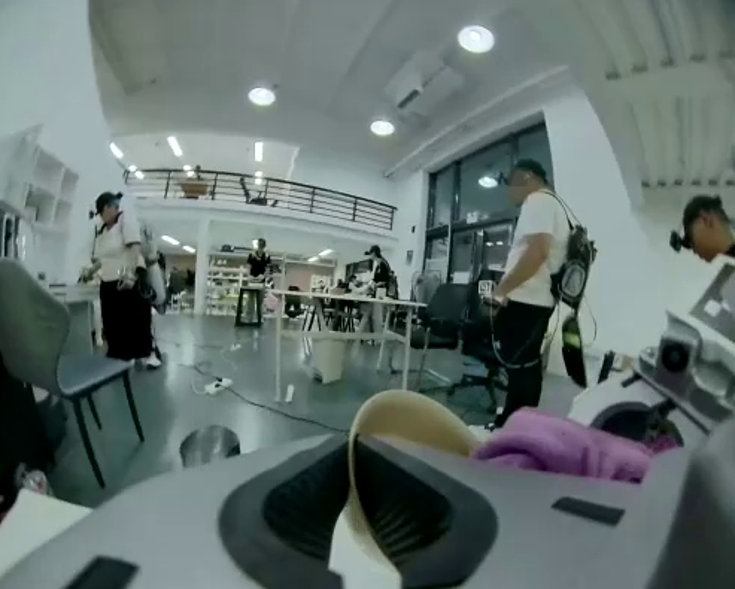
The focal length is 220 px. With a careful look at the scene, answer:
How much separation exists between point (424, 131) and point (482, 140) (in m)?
1.565

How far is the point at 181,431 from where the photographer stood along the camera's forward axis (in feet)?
2.553

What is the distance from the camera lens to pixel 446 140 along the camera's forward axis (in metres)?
4.596

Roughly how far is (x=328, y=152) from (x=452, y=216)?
11.762 ft

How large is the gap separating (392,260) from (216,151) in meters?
5.658

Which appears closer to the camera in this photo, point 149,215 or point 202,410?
point 202,410

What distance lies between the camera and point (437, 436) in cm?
13.3

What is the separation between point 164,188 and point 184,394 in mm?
5364

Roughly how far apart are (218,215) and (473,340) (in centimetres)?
517.2

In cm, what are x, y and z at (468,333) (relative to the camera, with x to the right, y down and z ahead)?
(83.7, 30.4, 175.1)

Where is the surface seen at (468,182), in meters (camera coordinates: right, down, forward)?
(2.343, -2.612, 4.817)

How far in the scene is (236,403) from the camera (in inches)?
45.62

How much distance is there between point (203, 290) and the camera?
4092 millimetres

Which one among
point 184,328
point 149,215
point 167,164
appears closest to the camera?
point 184,328

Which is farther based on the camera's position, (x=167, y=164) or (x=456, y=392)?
(x=167, y=164)

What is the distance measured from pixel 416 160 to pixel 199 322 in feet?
20.225

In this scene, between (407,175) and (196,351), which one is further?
(407,175)

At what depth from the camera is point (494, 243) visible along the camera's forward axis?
13.760 ft

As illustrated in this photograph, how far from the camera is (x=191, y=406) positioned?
101.1 cm

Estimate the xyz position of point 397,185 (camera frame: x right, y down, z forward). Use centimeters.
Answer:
(91.0, -325.9, 647.5)

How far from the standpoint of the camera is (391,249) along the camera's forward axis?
640.9 cm

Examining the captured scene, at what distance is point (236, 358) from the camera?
1930 millimetres

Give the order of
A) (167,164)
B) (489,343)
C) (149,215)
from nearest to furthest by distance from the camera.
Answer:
(489,343)
(149,215)
(167,164)
